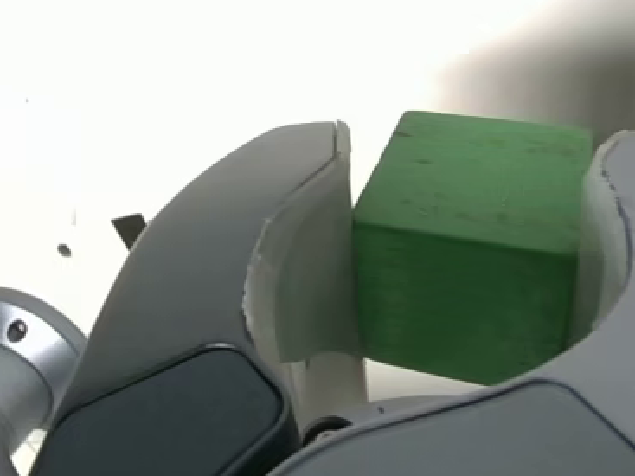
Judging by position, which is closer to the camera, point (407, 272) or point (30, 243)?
point (407, 272)

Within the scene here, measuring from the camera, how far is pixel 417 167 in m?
0.12

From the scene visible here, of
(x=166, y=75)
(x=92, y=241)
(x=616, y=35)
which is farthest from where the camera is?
(x=92, y=241)

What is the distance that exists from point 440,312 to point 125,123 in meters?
0.24

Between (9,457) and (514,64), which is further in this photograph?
(9,457)

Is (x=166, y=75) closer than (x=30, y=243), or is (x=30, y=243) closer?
(x=166, y=75)

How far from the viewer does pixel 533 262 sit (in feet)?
0.35

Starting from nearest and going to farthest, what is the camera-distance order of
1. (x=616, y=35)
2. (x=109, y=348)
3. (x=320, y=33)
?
(x=109, y=348) → (x=616, y=35) → (x=320, y=33)

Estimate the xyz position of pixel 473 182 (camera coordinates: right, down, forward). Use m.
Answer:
(0.028, -0.010, 0.120)

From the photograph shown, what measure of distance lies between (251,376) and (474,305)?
0.180 feet

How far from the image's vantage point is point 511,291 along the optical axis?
112mm

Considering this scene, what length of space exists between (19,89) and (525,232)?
0.29m

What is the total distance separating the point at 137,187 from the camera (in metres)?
0.34

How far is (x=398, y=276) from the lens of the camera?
119 millimetres

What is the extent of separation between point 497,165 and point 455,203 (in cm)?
1.4

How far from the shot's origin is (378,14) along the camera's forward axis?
256 millimetres

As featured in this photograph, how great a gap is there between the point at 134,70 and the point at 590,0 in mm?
193

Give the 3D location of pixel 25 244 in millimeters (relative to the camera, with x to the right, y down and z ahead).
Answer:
(-162, 3, 383)

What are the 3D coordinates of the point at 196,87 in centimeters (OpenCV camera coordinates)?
(-5.3, -6.7, 29.7)

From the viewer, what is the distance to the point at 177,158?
32.1 centimetres

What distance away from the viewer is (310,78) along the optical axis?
27.9 centimetres

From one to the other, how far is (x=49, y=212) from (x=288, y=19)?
0.18 m

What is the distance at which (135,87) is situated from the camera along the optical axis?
307mm
